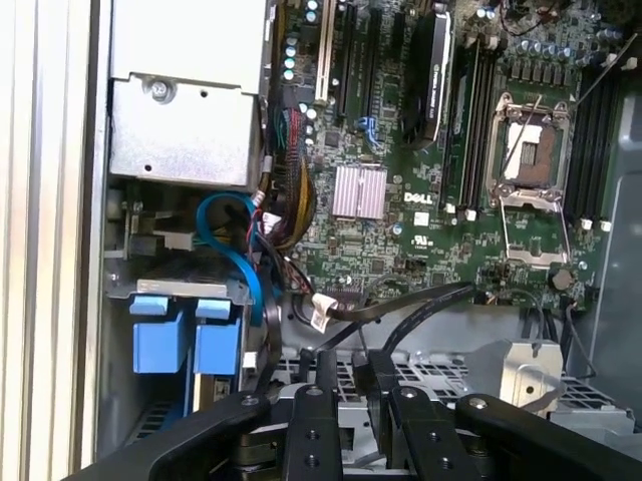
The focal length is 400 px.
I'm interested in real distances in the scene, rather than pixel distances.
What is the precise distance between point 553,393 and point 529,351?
31 millimetres

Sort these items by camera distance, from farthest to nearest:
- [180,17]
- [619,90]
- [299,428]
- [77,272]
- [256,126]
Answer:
1. [619,90]
2. [77,272]
3. [256,126]
4. [180,17]
5. [299,428]

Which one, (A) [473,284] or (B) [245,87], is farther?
(A) [473,284]

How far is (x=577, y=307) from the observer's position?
1.231ft

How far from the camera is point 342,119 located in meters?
0.33

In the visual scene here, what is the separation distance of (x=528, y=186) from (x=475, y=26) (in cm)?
14.6

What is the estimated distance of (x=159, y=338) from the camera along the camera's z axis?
19.8 cm

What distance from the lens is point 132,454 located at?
8.6 centimetres

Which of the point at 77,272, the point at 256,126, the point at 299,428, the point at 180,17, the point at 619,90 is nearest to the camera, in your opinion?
the point at 299,428

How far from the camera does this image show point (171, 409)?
0.29m

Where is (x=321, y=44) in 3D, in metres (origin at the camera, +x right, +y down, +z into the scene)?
(0.000, -0.158, 0.311)

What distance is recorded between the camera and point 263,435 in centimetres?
10.6

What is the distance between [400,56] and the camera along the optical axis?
1.090 ft

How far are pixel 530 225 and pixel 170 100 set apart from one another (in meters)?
0.33

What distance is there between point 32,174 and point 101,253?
20.5cm

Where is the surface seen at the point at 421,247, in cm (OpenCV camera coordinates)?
(8.9, 0.2, 35.4)

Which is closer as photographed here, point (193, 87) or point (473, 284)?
point (193, 87)

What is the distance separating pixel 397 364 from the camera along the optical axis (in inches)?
14.41

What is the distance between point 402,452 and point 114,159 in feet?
0.55

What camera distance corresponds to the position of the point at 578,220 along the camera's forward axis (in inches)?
14.13

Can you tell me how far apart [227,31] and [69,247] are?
250mm

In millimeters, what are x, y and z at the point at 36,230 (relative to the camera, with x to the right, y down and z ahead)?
(-238, -12, 327)
